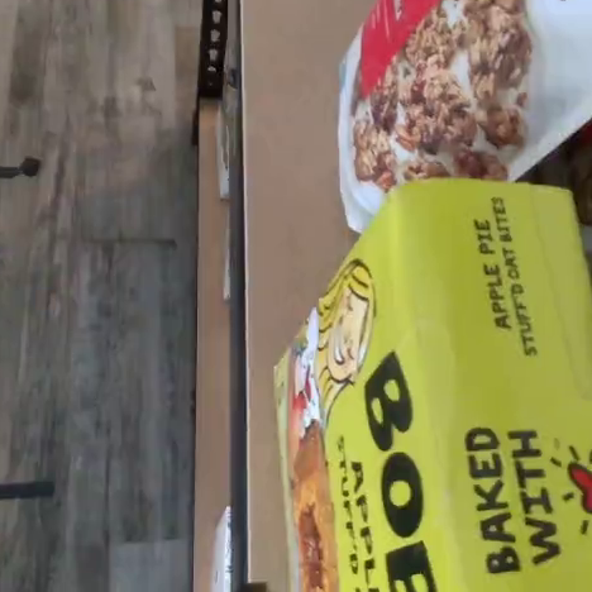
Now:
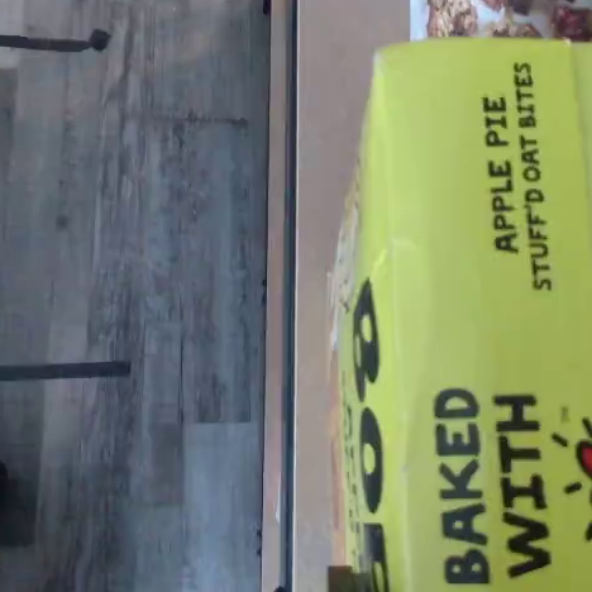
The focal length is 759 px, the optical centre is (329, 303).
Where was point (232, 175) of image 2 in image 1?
[160, 292]
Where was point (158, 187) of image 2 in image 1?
[87, 305]
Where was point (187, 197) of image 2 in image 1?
[116, 314]
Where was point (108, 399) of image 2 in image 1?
[30, 521]
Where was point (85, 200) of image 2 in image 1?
[12, 319]
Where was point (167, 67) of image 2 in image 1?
[98, 192]
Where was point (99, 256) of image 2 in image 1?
[24, 374]
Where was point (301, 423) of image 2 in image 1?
[256, 502]
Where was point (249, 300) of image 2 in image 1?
[178, 414]
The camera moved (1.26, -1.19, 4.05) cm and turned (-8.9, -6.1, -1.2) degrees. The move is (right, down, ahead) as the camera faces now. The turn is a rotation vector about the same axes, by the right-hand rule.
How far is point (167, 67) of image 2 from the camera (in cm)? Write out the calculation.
Same point in image 1: (98, 192)
Lens distortion: small
Without the rotation = (98, 192) rotated by (8.9, 6.1, 1.2) degrees = (181, 68)
Parallax in x = 181 - 167 = 14 px
Pixels from centre = 181 - 329 = -148 px
Depth = (focal length * move right - pixels from centre * move ahead) / parallax = (759 * 1.26 - (-148) * 4.05) / 14 = (956.34 - (-599.4)) / 14 = 1555.74 / 14 = 111.1 cm
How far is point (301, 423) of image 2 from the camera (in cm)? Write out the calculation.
Same point in image 1: (256, 502)
Lens distortion: small
Without the rotation = (256, 502) rotated by (8.9, 6.1, 1.2) degrees = (335, 379)
Parallax in y = 379 - 423 = -44 px
Pixels from centre = 379 - 303 = 76 px
Depth = (focal length * move down - pixels from centre * move ahead) / parallax = (759 * (-1.19) - 76 * 4.05) / (-44) = (-903.21 - 307.8) / (-44) = -1211.01 / (-44) = 27.5 cm
